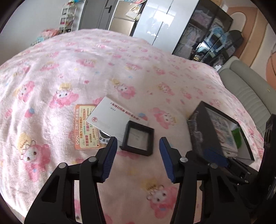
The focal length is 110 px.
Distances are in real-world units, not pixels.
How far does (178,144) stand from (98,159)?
0.839 feet

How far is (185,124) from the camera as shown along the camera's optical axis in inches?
14.33

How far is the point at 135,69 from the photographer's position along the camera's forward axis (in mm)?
493

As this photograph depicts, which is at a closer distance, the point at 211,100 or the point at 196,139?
the point at 196,139

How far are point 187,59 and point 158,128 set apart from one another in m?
1.129

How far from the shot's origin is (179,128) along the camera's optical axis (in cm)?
32.8

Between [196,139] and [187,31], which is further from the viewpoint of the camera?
[187,31]

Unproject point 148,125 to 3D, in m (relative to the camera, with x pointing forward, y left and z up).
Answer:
(0.286, -0.031, -0.036)

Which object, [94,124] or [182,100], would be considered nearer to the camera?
[94,124]

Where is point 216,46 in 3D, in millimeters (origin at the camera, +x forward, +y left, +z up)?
(1325, -1542, 1291)

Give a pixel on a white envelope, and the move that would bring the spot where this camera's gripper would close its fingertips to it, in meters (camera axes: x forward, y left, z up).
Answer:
(110, 114), offset (0.128, 0.066, 0.028)

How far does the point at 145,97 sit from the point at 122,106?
0.107 meters

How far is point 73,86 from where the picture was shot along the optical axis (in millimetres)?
264

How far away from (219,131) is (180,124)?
148 mm

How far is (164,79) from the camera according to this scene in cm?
52.8

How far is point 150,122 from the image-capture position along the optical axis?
0.297 m

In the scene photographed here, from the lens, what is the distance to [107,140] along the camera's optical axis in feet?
0.708

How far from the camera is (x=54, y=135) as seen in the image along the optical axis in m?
0.167
